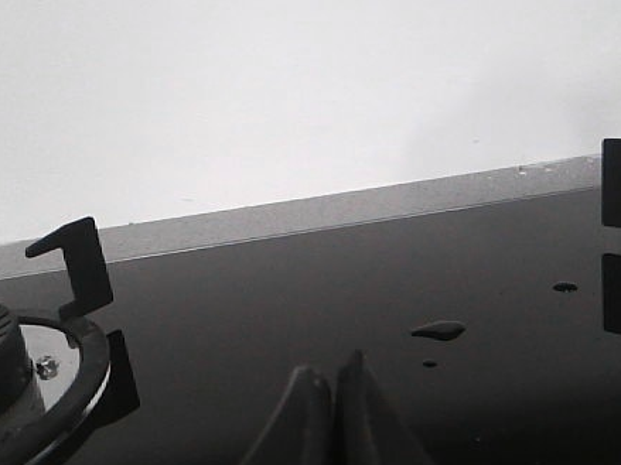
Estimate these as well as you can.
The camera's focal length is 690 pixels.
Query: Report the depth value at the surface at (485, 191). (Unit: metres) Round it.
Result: 0.52
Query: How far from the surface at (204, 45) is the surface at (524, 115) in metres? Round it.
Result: 0.26
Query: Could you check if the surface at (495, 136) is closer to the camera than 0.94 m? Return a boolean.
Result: True
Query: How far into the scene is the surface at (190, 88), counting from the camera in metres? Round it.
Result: 0.53
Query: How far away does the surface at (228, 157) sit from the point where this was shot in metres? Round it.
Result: 0.55
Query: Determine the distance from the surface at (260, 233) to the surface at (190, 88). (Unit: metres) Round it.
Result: 0.13
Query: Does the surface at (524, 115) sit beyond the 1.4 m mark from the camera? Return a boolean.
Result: False
